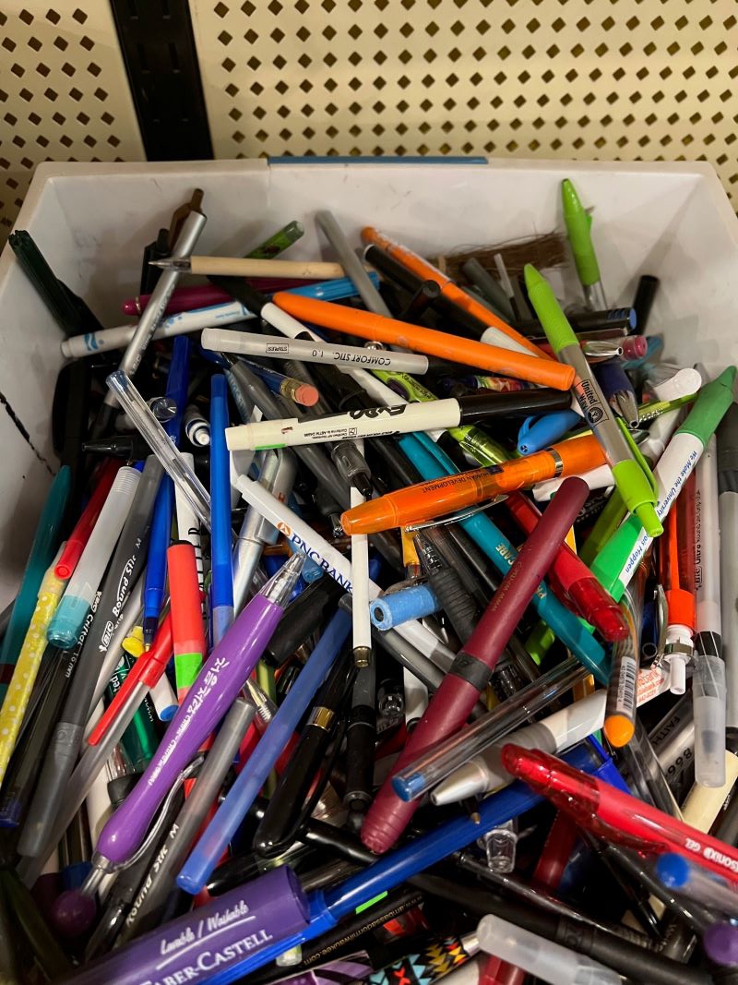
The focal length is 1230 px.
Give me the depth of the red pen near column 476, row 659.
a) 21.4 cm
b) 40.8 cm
b
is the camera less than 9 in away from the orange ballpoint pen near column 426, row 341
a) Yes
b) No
b
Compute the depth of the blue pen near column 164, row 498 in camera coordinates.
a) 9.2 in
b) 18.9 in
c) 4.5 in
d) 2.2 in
b
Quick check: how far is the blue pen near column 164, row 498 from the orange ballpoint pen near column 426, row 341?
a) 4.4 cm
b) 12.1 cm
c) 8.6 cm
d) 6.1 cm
b
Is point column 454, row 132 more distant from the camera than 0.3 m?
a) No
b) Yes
b
